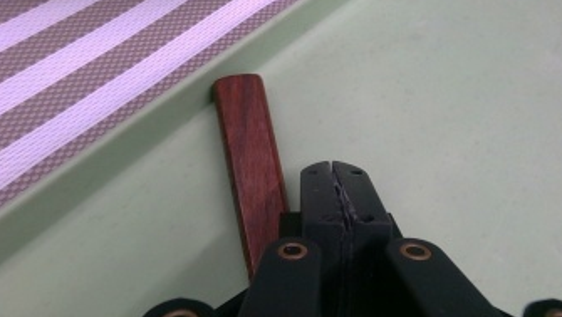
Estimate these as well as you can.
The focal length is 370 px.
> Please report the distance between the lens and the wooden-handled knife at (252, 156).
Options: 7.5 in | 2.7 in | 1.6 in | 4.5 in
4.5 in
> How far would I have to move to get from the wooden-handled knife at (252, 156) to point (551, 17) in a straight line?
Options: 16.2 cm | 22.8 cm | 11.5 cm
16.2 cm
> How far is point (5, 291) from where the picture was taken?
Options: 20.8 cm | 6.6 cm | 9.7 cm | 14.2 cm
9.7 cm
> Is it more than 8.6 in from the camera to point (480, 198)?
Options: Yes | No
No
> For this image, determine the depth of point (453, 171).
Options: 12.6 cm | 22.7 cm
12.6 cm
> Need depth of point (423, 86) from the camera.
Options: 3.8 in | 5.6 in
5.6 in
